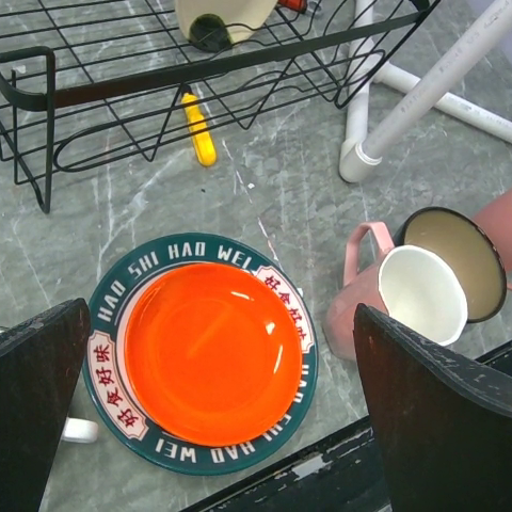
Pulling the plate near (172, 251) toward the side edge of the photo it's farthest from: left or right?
right
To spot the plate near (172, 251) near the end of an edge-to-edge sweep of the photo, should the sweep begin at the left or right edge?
right
